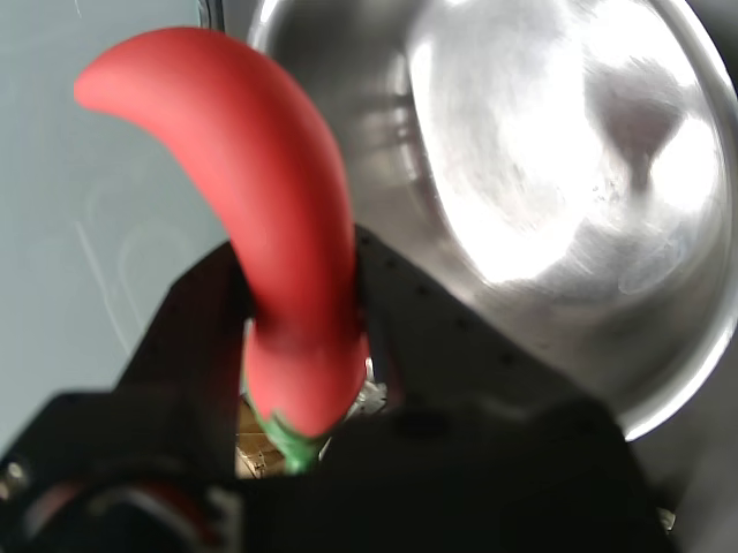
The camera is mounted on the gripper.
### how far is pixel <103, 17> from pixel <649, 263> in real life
468 millimeters

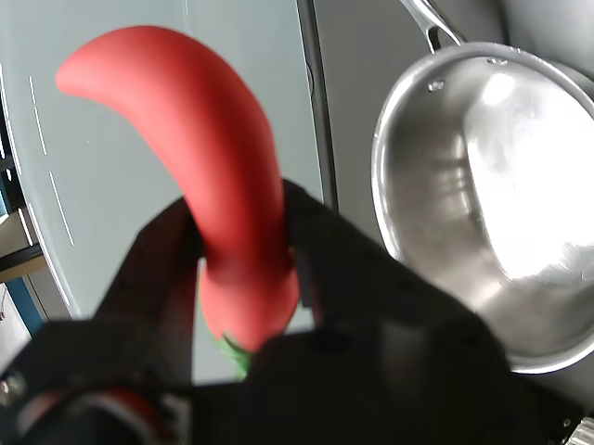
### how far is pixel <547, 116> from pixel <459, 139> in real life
90 millimeters

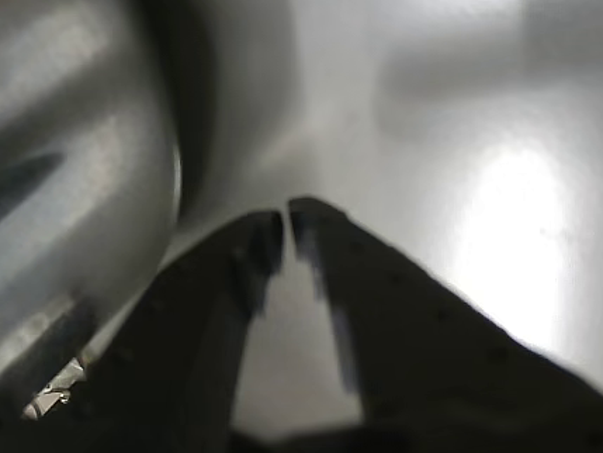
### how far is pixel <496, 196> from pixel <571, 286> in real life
30 millimeters

